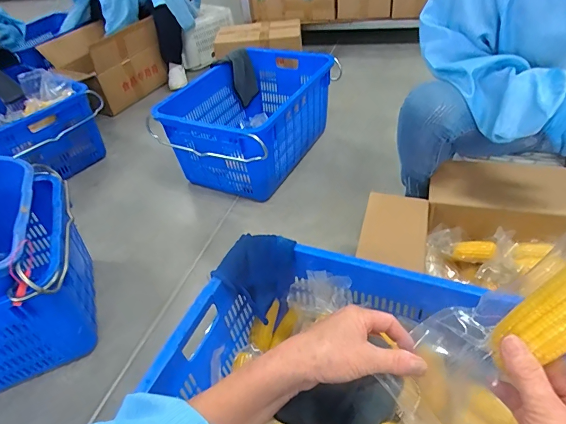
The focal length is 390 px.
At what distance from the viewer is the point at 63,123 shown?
1370mm

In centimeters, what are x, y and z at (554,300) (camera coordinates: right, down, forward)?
(19.2, 6.3, 27.8)

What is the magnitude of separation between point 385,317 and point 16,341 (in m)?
0.804

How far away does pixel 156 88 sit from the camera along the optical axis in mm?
2073

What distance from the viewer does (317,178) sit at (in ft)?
4.699

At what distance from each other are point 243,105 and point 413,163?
3.047ft

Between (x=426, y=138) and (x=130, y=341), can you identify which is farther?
(x=130, y=341)

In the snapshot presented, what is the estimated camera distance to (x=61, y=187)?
1.006 m

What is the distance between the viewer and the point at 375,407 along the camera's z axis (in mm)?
361

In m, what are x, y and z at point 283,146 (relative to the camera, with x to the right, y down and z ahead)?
(0.003, -0.221, 1.311)

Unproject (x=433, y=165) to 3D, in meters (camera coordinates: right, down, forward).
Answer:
(0.355, -0.111, 0.928)

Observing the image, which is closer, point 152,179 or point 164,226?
point 164,226

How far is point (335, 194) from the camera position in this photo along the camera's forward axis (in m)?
1.382

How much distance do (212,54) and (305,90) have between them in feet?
3.654

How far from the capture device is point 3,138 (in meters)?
1.262

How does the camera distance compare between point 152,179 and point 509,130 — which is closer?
point 509,130

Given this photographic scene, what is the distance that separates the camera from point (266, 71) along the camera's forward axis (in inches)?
64.46

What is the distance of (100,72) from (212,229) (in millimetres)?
1013

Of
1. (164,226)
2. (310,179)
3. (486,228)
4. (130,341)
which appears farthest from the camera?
(310,179)

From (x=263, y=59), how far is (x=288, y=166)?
512 millimetres

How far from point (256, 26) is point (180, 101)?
1.050 metres

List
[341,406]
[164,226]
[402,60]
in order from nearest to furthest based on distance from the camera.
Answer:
[341,406], [164,226], [402,60]

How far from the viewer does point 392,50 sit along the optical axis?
78.65 inches
